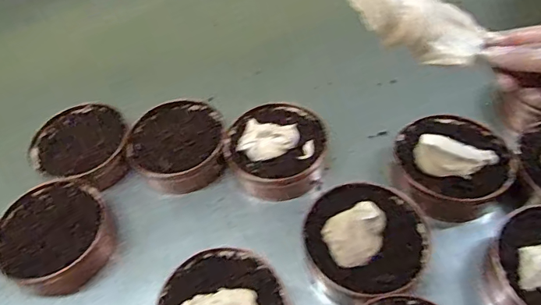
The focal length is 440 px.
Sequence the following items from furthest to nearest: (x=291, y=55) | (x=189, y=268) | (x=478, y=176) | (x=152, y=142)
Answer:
(x=291, y=55) → (x=152, y=142) → (x=478, y=176) → (x=189, y=268)

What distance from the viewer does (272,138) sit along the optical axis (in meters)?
0.643

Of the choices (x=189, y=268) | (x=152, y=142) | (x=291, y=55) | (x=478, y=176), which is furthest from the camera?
(x=291, y=55)

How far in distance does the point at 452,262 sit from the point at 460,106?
0.292 meters

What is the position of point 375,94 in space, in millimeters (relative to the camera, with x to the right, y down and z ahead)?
(190, -105, 801)

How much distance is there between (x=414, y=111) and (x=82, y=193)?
0.559 m

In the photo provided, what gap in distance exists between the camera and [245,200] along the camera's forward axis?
65.8cm

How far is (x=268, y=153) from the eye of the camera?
64.5 centimetres

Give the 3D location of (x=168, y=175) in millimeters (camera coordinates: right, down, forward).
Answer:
(-153, 34, 667)

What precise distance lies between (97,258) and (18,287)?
0.324ft

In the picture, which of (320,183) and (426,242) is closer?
(426,242)

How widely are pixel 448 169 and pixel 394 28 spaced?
0.892ft

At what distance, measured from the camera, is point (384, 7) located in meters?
0.362

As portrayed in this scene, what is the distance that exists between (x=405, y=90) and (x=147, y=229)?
0.491 metres

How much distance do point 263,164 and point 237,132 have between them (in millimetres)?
72

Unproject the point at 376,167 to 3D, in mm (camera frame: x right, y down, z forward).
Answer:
(152, 20, 636)

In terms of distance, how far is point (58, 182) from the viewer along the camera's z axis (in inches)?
25.74

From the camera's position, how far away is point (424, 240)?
1.827 feet

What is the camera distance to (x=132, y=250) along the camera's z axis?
622 mm

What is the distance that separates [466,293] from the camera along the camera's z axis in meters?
0.544

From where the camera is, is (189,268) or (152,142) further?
(152,142)

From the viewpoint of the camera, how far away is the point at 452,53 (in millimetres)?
385

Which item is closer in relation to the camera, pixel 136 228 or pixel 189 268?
pixel 189 268
